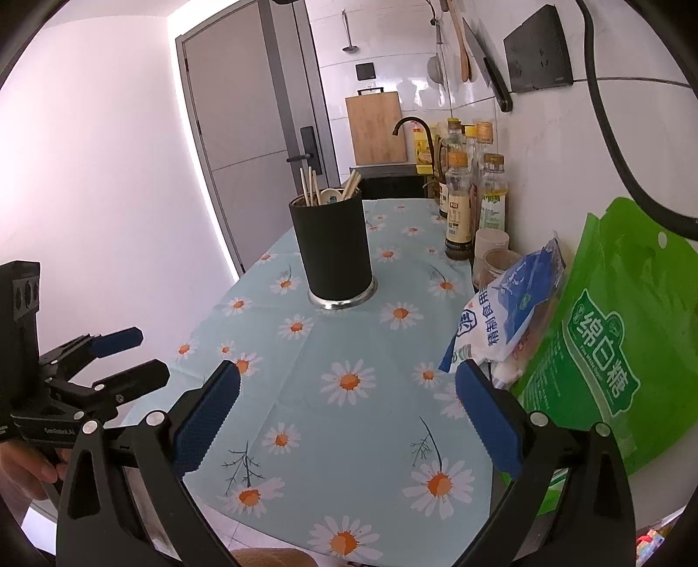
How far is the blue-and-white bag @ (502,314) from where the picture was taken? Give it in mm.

The depth is 258 mm.

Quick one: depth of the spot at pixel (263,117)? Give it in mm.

Roughly 1224 mm from the viewpoint.

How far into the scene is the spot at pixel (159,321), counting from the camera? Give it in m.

Roughly 1.344 m.

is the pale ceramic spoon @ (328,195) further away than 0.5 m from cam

no

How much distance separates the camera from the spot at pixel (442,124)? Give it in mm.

The spot at pixel (442,124) sits about 1014 mm away.

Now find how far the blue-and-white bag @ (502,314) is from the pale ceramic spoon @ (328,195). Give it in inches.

Roughly 12.4 in in a straight line.

